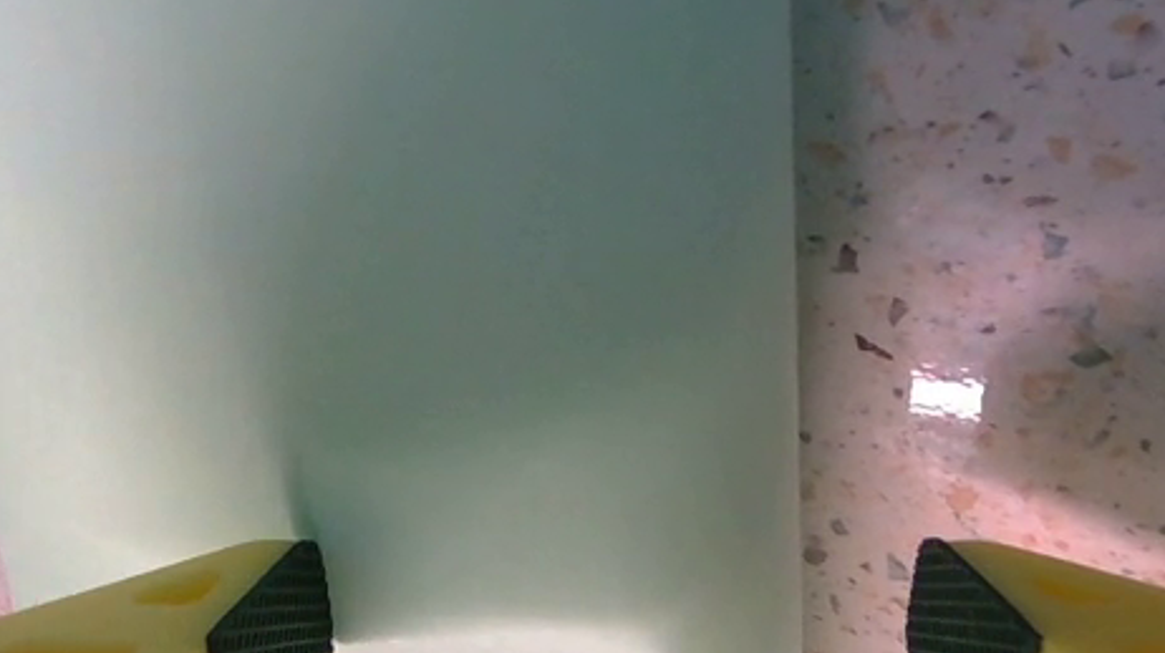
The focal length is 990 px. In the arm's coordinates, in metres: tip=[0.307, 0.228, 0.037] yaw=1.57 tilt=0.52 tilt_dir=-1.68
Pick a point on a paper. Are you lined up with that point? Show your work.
Paper: pixel (301, 114)
Where the gripper would land: (674, 515)
Offset right in the picture: about -0.036 m
Offset up in the picture: about 0.041 m
Picture right, in the arm's axes = (cos(yaw), sin(yaw)) = (cos(1.57), sin(1.57)) = (0.001, 1.000)
Picture up, in the arm's axes = (-sin(yaw), cos(yaw)) = (-1.000, 0.001)
Move = offset right * picture right + offset up * picture up = -0.036 * (0.001, 1.000) + 0.041 * (-1.000, 0.001) = (-0.041, -0.036) m
Goal = tip + move = (0.307, 0.228) + (-0.041, -0.036) = (0.266, 0.192) m
Distance to move = sqrt((-0.041)^2 + (-0.036)^2) = 0.055 m
Lined up (within 0.02 m)? 0.055 >= 0.02, so no
